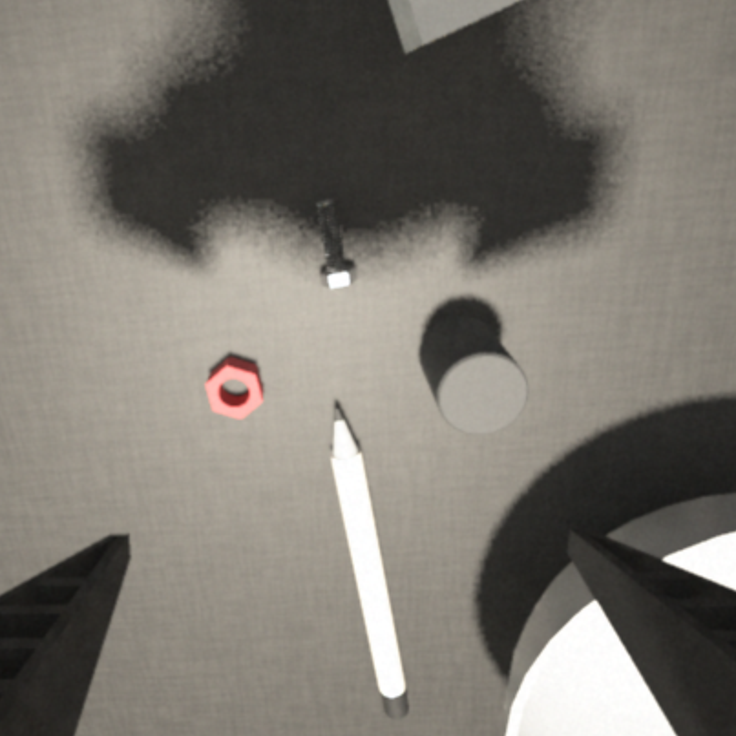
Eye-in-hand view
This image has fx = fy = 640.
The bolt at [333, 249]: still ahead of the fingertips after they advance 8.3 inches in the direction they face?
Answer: No.
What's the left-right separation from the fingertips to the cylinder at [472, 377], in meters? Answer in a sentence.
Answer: The side offset from the fingertips to the cylinder at [472, 377] works out to 0.039 meters to the right.
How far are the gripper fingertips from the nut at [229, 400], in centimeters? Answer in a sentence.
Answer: Distance from the claw tips to the nut at [229, 400] is estimated at 10.9 centimeters.
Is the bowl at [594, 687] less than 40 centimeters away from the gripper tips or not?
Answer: Yes.
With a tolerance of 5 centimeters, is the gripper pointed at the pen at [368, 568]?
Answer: No.
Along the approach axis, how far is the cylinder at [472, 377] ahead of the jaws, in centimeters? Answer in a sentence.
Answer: For the fingertips to be even with the cylinder at [472, 377], the arm must advance 7.1 centimeters.
